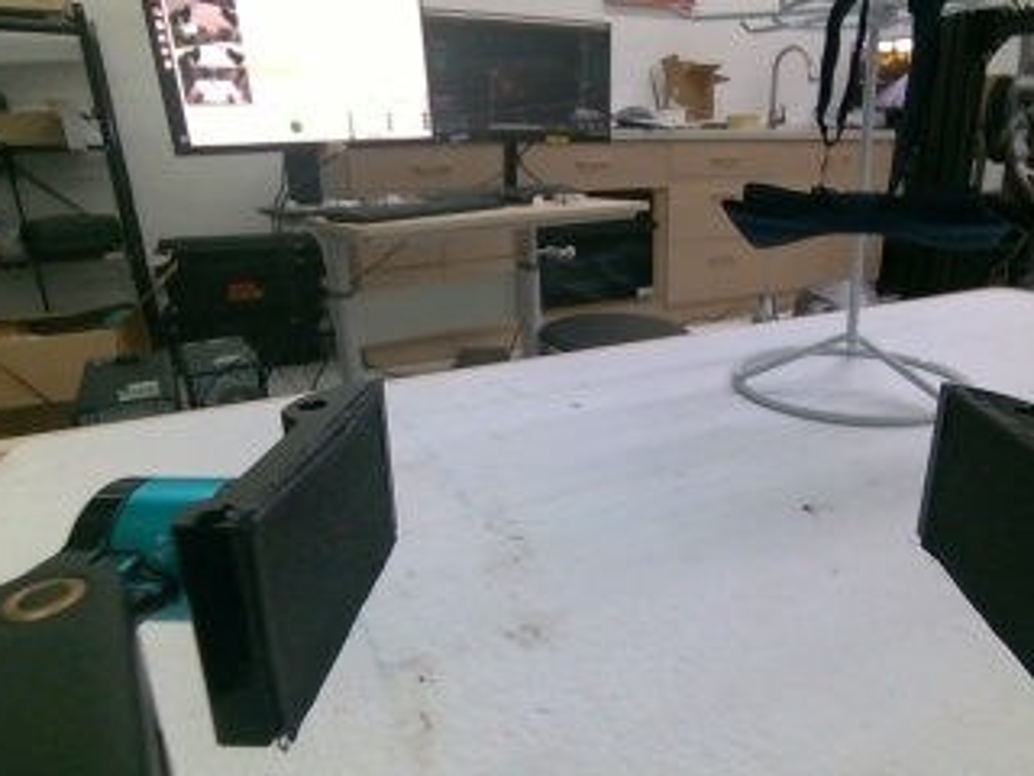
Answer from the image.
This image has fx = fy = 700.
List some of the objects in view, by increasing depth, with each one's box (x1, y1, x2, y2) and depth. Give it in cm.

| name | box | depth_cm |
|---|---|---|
| black stool | [536, 314, 688, 352] | 145.2 |
| computer monitor | [142, 0, 433, 162] | 146.0 |
| black keyboard | [320, 197, 504, 223] | 159.6 |
| white desk | [313, 197, 646, 382] | 186.6 |
| computer monitor | [423, 10, 611, 142] | 186.7 |
| black keyboard | [420, 184, 582, 204] | 188.7 |
| wooden cabinet | [326, 136, 860, 323] | 316.7 |
| cardboard box | [662, 55, 727, 123] | 319.3 |

